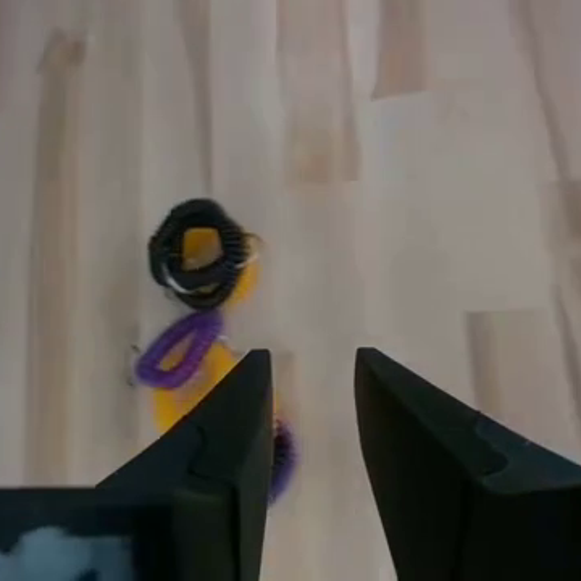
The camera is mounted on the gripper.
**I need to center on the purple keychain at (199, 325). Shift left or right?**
left

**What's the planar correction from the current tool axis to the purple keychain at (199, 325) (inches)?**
2.0 in to the left, 2.5 in down

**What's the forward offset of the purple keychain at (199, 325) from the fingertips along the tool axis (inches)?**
6.5 in

